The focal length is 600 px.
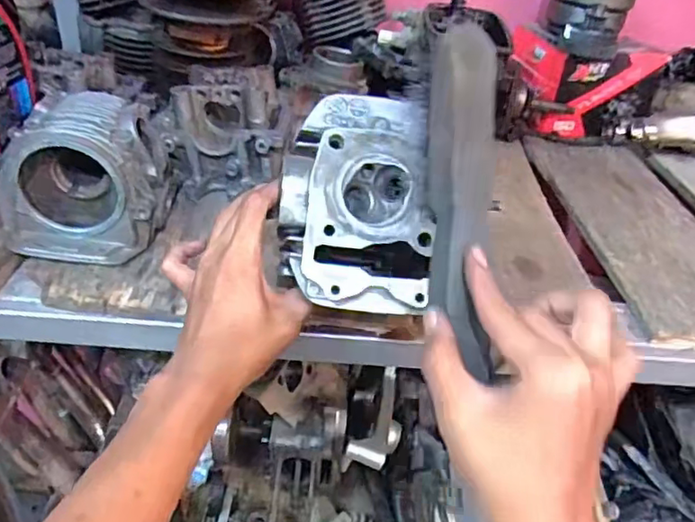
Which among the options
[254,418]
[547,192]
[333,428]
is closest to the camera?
[547,192]

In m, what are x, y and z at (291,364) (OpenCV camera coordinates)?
(-0.084, 0.154, 0.898)

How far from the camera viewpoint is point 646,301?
54.9 centimetres

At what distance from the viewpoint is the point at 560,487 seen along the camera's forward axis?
0.27 m

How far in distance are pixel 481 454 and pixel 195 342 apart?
19.8cm

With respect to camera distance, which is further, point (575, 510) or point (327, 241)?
point (327, 241)

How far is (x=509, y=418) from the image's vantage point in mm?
280

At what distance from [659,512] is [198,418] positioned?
2.727 feet

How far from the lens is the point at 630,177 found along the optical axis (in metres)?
0.78

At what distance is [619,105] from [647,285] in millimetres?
381

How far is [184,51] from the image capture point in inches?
26.98

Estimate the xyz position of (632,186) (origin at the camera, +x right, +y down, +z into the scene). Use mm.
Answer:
(354, -92, 747)

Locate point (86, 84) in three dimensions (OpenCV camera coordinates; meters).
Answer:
(-0.253, -0.172, 0.585)

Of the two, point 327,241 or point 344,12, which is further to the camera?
point 344,12

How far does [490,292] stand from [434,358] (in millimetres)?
45

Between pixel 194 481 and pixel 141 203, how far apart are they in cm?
63.6

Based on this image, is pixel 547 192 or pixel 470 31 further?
pixel 547 192

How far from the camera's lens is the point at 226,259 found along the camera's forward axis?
1.304ft

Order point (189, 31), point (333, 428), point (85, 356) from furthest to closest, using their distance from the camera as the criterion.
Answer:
point (85, 356) → point (333, 428) → point (189, 31)

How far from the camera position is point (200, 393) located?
0.37 meters

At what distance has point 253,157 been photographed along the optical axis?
0.59 m

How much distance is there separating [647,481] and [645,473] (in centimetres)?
1.2

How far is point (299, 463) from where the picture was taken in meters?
0.91
